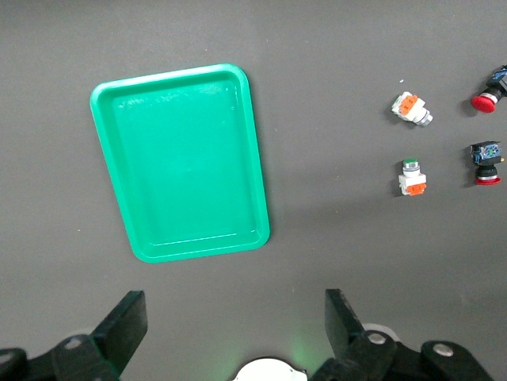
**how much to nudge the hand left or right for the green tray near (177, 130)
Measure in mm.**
Left 130 mm

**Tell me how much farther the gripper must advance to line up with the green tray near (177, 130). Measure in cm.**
About 39.3 cm

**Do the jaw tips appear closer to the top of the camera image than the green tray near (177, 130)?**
No

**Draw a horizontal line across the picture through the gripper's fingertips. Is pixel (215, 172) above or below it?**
Above

